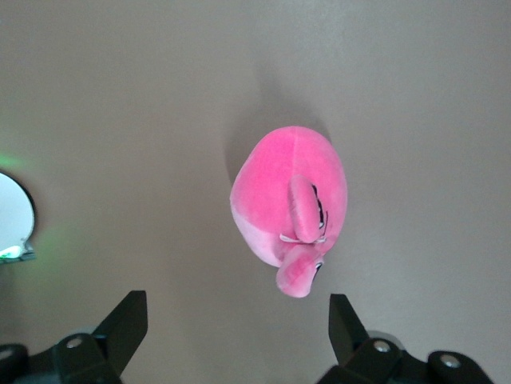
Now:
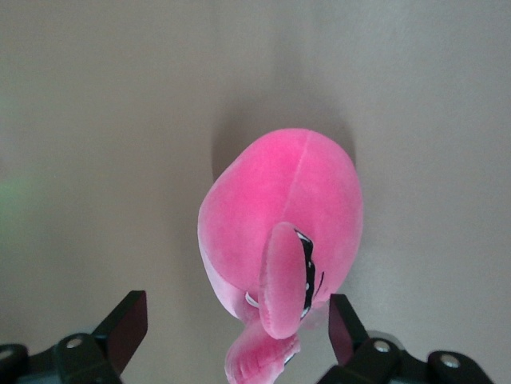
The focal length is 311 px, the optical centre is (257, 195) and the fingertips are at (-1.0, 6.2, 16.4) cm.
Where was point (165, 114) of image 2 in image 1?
[183, 138]
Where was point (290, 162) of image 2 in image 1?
[289, 146]
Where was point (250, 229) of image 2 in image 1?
[273, 192]
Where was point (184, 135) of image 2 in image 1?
[200, 151]
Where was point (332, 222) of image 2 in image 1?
[325, 177]
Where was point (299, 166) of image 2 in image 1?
[296, 147]
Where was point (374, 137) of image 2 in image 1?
[340, 124]
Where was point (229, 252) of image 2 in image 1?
[262, 210]
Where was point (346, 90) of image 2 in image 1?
[313, 96]
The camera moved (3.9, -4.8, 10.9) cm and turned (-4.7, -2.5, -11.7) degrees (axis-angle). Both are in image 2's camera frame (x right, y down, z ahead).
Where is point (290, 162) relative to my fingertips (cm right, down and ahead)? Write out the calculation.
Match in image 1: (289, 146)
Lens distortion: small
Corrected for the turn = (289, 146) rotated by (4.7, 2.5, 11.7) degrees = (315, 128)
Shift in y = 128 - 162 = -34 px
Pixels from centre = 128 - 195 = -67 px
Depth = (focal length * move down - pixels from centre * move ahead) / shift = (311 * (-4.8) - (-67) * 10.9) / (-34) = (-1492.8 - (-730.3)) / (-34) = -762.5 / (-34) = 22.4 cm
Right of the camera = (x - centre x) * depth / focal length = (290 - 257) * 22.4 / 311 = 2.4 cm
Down from the camera = (y - centre y) * depth / focal length = (162 - 195) * 22.4 / 311 = -2.4 cm
Offset = (right, down, depth) - fingertips = (2.4, -2.4, 22.4) - (-1.0, 6.2, 16.4) = (3.4, -8.6, 6.0) cm
Between the fingers? no
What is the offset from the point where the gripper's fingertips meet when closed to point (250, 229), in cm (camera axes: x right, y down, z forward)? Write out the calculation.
Match in image 1: (273, 192)
Lens distortion: small
Corrected for the turn = (273, 192) rotated by (4.7, 2.5, 11.7) degrees = (290, 171)
Shift in y = 171 - 229 = -58 px
Pixels from centre = 171 - 195 = -24 px
Depth = (focal length * move down - pixels from centre * move ahead) / shift = (311 * (-4.8) - (-24) * 10.9) / (-58) = (-1492.8 - (-261.6)) / (-58) = -1231.2 / (-58) = 21.2 cm
Right of the camera = (x - centre x) * depth / focal length = (250 - 257) * 21.2 / 311 = -0.5 cm
Down from the camera = (y - centre y) * depth / focal length = (229 - 195) * 21.2 / 311 = 2.3 cm
Offset = (right, down, depth) - fingertips = (-0.5, 2.3, 21.2) - (-1.0, 6.2, 16.4) = (0.5, -3.9, 4.8) cm
Between the fingers? no
